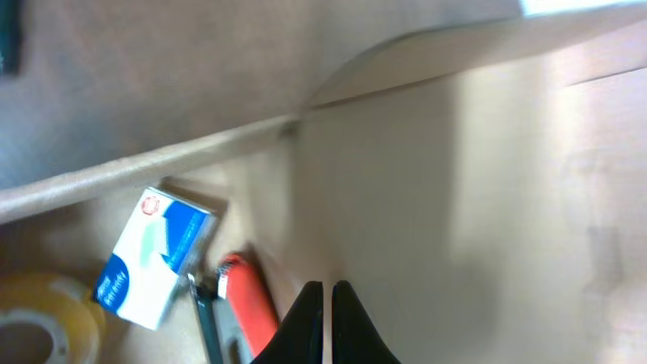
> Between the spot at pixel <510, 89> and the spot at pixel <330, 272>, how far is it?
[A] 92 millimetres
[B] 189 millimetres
[B] 189 millimetres
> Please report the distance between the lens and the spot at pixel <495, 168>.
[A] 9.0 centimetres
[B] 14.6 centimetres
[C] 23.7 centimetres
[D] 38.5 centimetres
[C] 23.7 centimetres
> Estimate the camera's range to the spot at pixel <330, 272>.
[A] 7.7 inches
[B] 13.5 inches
[A] 7.7 inches
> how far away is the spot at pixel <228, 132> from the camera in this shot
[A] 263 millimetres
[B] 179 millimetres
[B] 179 millimetres
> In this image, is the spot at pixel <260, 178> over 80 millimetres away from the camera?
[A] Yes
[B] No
[A] Yes
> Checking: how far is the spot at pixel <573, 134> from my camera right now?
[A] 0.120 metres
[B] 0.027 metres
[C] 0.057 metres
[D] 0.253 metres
[D] 0.253 metres
